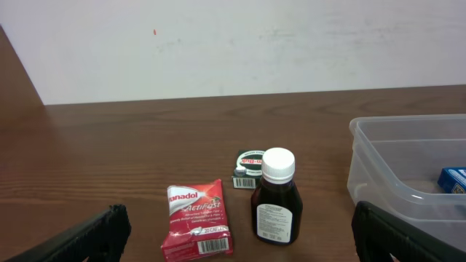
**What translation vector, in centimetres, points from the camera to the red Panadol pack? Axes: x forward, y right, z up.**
(23.7, -3.7, -10.8)

